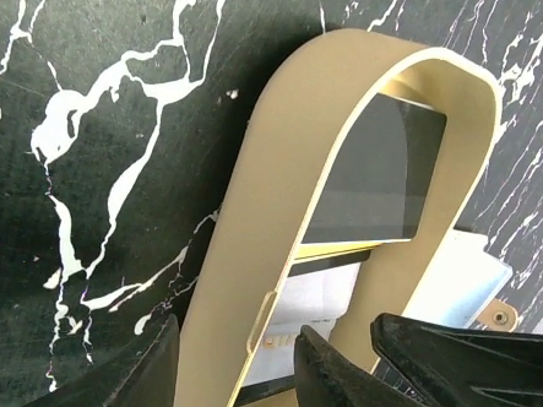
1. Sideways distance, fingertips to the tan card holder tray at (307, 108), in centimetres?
It comes to 2.1 centimetres to the right.
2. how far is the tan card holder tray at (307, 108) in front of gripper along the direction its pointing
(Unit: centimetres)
Approx. 4.2 centimetres.
